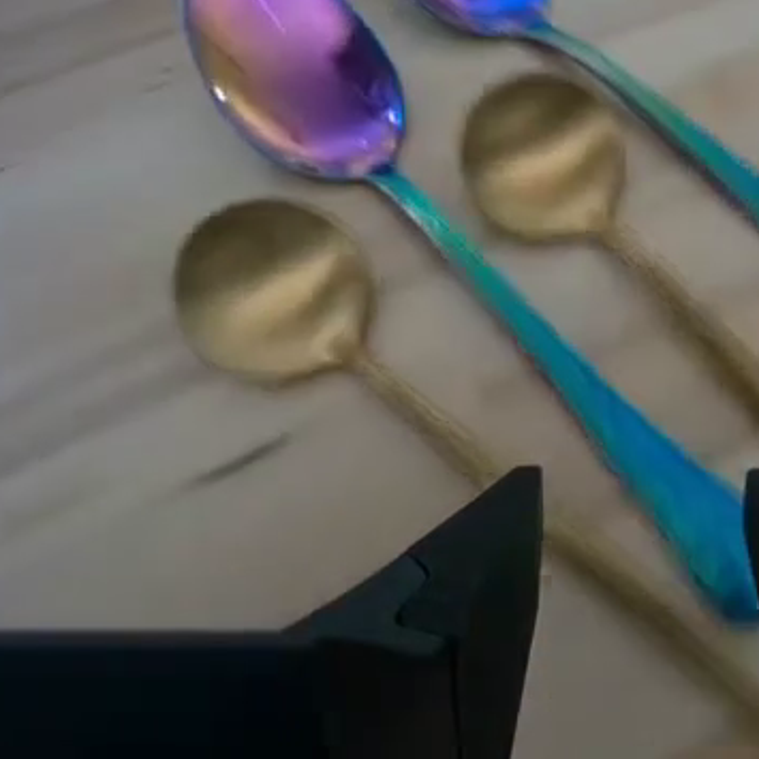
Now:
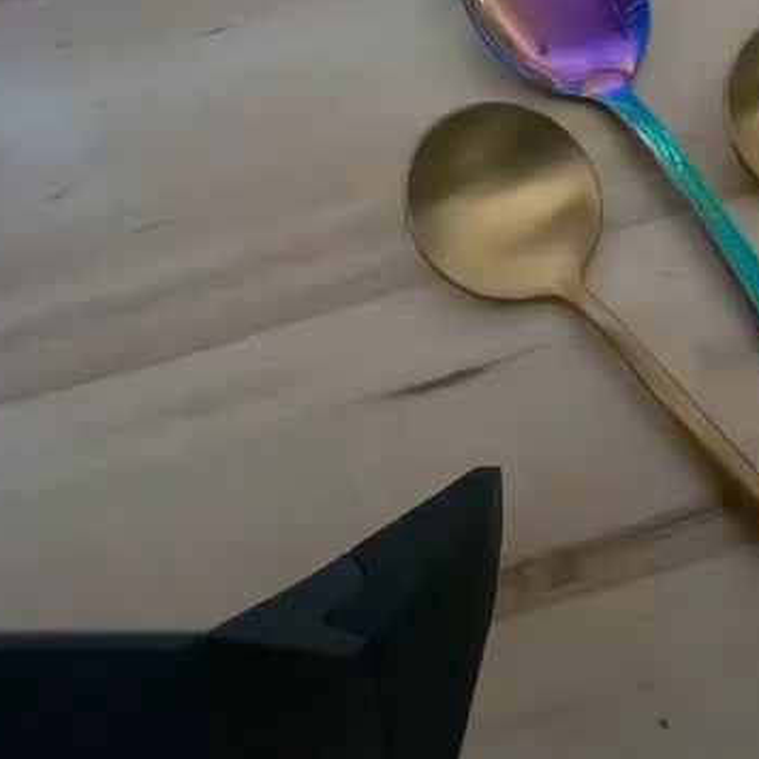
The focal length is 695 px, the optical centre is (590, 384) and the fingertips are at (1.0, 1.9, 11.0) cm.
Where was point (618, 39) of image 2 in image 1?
[372, 120]
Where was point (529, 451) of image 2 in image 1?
[335, 509]
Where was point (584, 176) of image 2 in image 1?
[345, 253]
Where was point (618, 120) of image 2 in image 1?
[383, 194]
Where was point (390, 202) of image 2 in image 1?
[165, 308]
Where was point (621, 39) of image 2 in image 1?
[373, 119]
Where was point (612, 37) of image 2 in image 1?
[366, 119]
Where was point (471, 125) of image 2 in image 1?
[228, 224]
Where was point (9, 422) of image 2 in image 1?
out of view
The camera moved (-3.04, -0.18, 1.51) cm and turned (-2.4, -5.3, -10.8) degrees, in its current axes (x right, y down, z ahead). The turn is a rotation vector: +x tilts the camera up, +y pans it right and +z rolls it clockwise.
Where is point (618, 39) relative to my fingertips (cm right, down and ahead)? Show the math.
Same point in image 1: (372, 120)
Lens distortion: small
With the camera's turn undone = (372, 120) rotated by (2.4, 5.3, 10.8) degrees = (493, 62)
Parallax in x = 493 − 618 = -125 px
Pixels from centre = 493 − 590 = -97 px
Depth = (focal length × move right − pixels from centre × move ahead) ÷ parallax = (695 × (-3.04) − (-97) × 1.51) ÷ (-125) = (-2112.8 − (-146.47)) ÷ (-125) = -1966.33 ÷ (-125) = 15.7 cm
Right of the camera = (x − centre x) × depth ÷ focal length = (618 − 590) × 15.7 ÷ 695 = 0.6 cm
Down from the camera = (y − centre y) × depth ÷ focal length = (39 − 384) × 15.7 ÷ 695 = -7.8 cm
Offset = (right, down, depth) − fingertips = (0.6, -7.8, 15.7) − (1.0, 1.9, 11.0) = (-0.4, -9.7, 4.7) cm
Between the fingers? no
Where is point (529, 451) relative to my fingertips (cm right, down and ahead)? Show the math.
Same point in image 1: (335, 509)
Lens distortion: small
With the camera's turn undone = (335, 509) rotated by (2.4, 5.3, 10.8) degrees = (391, 434)
Parallax in x = 391 − 529 = -138 px
Pixels from centre = 391 − 590 = -199 px
Depth = (focal length × move right − pixels from centre × move ahead) ÷ parallax = (695 × (-3.04) − (-199) × 1.51) ÷ (-138) = (-2112.8 − (-300.49)) ÷ (-138) = -1812.31 ÷ (-138) = 13.1 cm
Right of the camera = (x − centre x) × depth ÷ focal length = (529 − 590) × 13.1 ÷ 695 = -1.1 cm
Down from the camera = (y − centre y) × depth ÷ focal length = (451 − 384) × 13.1 ÷ 695 = 1.3 cm
Offset = (right, down, depth) − fingertips = (-1.1, 1.3, 13.1) − (1.0, 1.9, 11.0) = (-2.1, -0.6, 2.1) cm
Between the fingers? no
